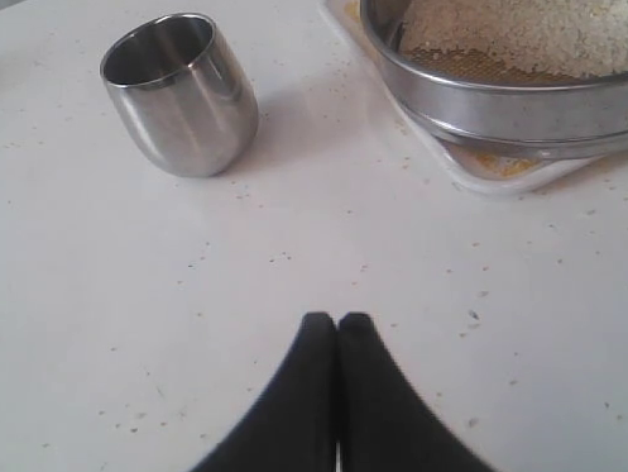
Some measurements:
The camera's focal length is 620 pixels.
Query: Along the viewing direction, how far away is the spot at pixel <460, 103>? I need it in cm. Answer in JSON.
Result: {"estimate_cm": 27.8}
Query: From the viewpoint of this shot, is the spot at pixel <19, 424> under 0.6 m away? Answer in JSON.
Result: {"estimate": true}
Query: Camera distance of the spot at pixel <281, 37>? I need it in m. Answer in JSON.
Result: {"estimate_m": 0.452}
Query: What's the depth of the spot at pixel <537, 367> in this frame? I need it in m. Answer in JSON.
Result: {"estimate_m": 0.244}
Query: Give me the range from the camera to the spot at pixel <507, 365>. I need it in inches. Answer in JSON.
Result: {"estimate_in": 9.8}
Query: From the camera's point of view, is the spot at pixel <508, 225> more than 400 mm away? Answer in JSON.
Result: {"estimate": false}
